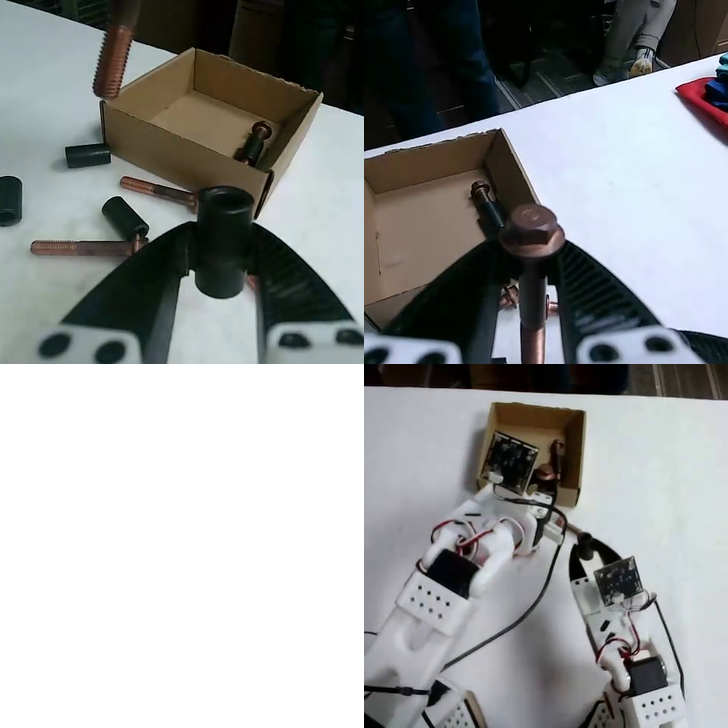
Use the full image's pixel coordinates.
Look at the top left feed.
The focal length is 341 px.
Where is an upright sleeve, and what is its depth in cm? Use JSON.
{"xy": [221, 242], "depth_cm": 12.2}
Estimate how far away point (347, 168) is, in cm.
35.3
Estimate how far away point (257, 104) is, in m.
0.385
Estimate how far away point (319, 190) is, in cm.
32.2
